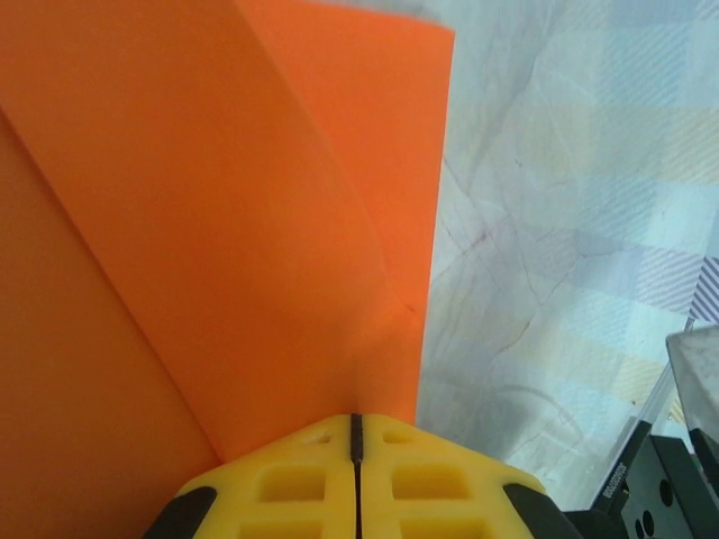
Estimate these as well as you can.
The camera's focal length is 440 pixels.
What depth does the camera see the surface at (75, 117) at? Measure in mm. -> Approximately 47 millimetres.
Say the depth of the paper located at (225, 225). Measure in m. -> 0.062 metres from the camera.
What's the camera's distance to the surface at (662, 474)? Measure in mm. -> It's about 120 millimetres away.
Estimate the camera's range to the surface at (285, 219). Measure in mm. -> Around 68 millimetres.
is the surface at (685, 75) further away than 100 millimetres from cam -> Yes
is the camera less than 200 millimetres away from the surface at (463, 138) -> Yes
